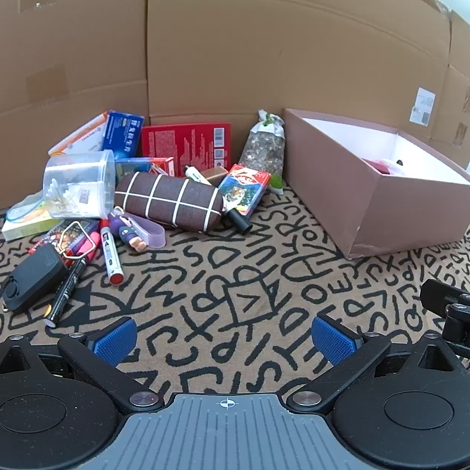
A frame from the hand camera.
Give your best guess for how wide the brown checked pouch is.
Looks like 0.060 m.
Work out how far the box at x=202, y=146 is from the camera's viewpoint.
About 0.406 m.
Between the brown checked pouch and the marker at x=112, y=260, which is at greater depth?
The more distant is the brown checked pouch.
